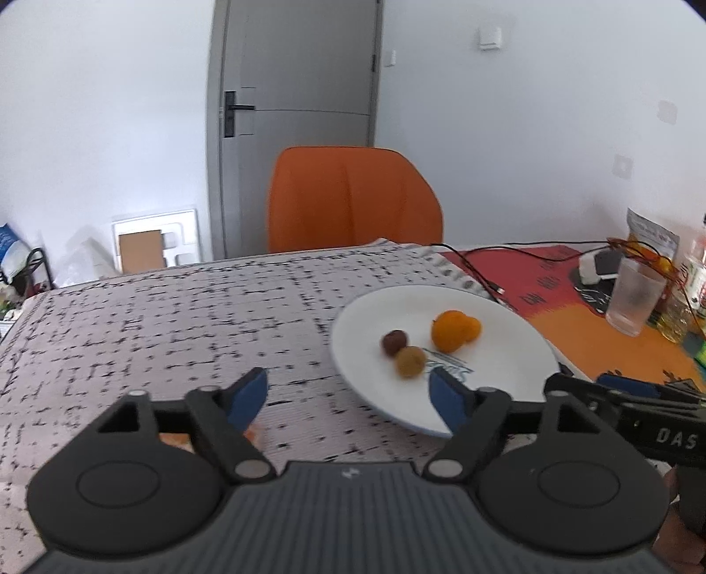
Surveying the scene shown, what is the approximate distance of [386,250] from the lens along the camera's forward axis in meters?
0.55

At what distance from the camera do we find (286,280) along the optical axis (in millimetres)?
423

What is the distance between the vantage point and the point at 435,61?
1075 mm

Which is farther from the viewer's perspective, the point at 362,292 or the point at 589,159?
the point at 589,159

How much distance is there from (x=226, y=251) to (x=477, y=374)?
1.58 meters

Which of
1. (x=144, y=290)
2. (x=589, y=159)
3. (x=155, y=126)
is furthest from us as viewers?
(x=155, y=126)

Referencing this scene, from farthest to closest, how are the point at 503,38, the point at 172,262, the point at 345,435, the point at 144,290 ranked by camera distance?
the point at 172,262 > the point at 503,38 > the point at 144,290 > the point at 345,435

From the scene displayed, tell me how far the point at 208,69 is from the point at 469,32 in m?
1.15

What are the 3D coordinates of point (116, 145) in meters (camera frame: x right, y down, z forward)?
(-1.125, -0.717, 1.157)

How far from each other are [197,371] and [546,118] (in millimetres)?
1010

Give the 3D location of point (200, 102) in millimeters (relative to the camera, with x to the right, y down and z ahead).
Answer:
(-710, -913, 1241)

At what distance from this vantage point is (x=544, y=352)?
0.26 meters

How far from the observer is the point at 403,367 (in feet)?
0.88

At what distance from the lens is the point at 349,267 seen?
1.537 ft

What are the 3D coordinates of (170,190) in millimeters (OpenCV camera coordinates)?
(-883, -513, 1387)

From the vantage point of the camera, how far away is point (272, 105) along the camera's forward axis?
1.38 metres

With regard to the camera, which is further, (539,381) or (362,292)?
(362,292)

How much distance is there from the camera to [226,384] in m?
0.26

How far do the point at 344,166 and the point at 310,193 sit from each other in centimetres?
14.0

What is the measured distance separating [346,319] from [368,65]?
1697 millimetres

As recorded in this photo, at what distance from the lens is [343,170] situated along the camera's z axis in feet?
2.58

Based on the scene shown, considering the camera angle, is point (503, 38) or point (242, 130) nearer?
point (503, 38)

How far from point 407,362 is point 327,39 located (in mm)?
1714
